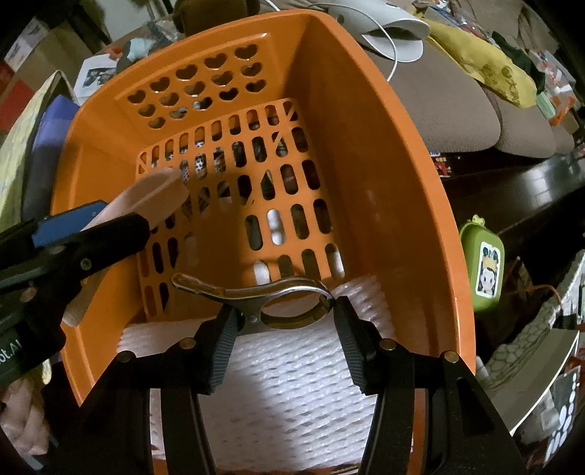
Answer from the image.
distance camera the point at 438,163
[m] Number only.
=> 0.660
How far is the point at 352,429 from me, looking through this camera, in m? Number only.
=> 0.094
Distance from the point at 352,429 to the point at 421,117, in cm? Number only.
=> 41.3
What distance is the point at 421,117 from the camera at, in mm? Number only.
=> 283
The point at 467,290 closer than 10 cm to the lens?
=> yep
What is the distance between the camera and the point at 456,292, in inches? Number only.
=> 2.6
